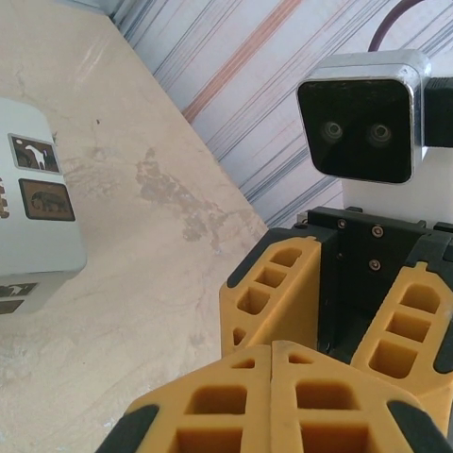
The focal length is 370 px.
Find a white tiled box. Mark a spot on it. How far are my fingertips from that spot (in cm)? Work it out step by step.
Where the fingertips would meet: pixel (274, 363), depth ≈ 9.3 cm
White tiled box: pixel (25, 244), depth ≈ 27.3 cm
Ahead = object depth - fingertip depth = 27.3 - 9.3 = 18.0 cm
Right of the fingertips ≈ -18.1 cm
Down from the fingertips ≈ -2.1 cm
Total distance = √(ahead² + right² + down²) = √(18.0² + (-18.1)² + (-2.1)²) = 25.6 cm
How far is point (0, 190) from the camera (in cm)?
28.0
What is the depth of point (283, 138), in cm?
74.3
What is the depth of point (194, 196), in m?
0.610
